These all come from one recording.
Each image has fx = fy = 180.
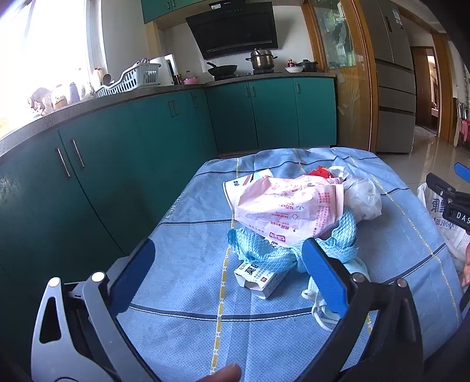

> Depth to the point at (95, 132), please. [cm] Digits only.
45.5
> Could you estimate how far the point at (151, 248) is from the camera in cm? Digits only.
9.9
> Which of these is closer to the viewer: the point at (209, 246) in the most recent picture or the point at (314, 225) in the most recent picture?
point at (314, 225) in the most recent picture
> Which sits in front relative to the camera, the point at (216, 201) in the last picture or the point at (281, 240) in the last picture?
point at (281, 240) in the last picture
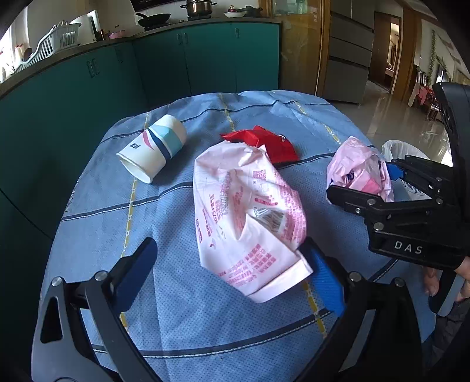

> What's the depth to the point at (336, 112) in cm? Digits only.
30.7
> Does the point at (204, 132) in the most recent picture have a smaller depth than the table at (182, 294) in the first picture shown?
No.
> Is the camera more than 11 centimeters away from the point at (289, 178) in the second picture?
Yes.
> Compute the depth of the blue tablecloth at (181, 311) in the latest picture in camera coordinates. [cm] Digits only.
11.5
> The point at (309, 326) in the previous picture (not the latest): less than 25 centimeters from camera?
Yes.
